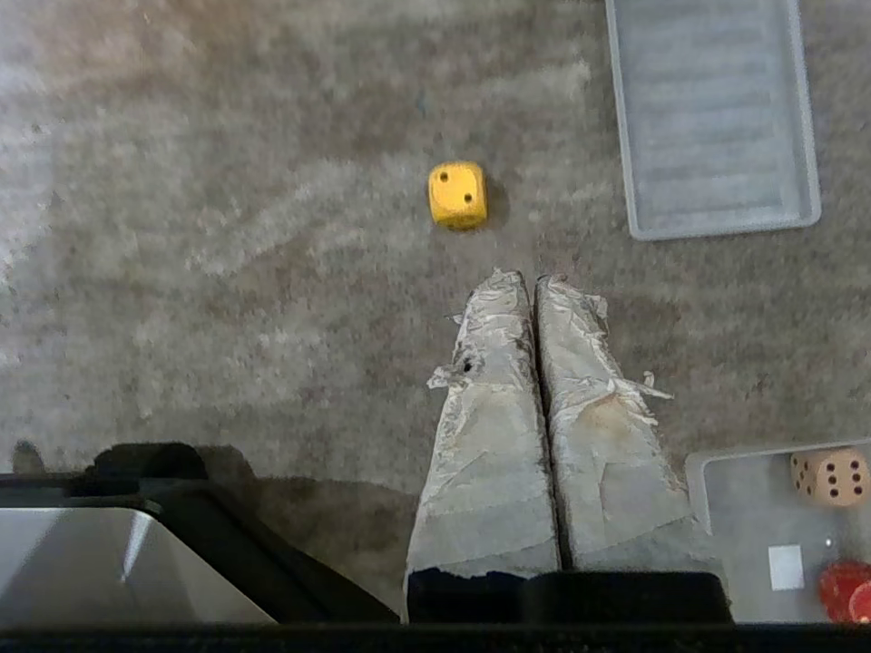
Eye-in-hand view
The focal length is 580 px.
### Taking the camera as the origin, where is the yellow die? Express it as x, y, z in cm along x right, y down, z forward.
(-2.3, -14.3, 54.7)

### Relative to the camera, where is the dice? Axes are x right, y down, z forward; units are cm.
(31.1, 12.7, 51.3)

